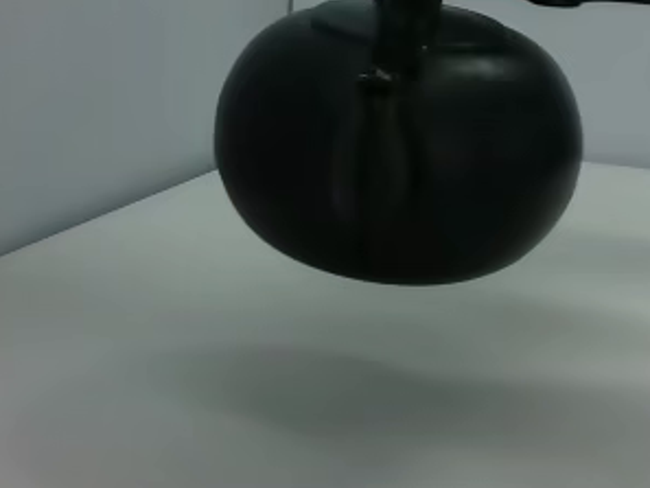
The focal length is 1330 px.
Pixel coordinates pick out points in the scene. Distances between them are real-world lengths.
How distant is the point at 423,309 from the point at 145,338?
0.423ft

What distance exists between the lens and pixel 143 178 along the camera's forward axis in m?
0.796

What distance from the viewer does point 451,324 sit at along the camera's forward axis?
592mm

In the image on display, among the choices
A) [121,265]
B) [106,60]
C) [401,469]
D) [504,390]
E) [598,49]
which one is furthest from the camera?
[598,49]

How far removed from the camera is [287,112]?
423mm

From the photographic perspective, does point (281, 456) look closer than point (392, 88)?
No

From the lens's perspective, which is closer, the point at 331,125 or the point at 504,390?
the point at 331,125

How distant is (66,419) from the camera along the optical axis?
0.485 metres

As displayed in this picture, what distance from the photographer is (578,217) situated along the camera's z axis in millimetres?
762

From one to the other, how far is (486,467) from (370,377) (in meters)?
0.085

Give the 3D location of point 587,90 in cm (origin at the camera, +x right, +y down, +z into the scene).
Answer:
(17.0, -10.1, 88.8)

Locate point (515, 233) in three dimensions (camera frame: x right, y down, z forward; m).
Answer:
(0.060, -0.004, 0.431)

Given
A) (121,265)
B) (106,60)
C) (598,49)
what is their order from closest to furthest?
(121,265) < (106,60) < (598,49)

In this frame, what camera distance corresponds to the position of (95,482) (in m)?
0.438

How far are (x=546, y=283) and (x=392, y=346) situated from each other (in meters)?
0.117

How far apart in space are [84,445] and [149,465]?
2.9 cm

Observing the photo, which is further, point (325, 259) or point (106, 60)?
point (106, 60)

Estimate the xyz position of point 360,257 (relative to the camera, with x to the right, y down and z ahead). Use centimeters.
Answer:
(1.1, 0.4, 42.7)

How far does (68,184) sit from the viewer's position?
725mm

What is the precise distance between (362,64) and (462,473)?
0.465ft

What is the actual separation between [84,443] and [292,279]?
0.659 ft

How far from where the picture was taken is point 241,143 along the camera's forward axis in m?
0.436

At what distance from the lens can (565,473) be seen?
0.455m
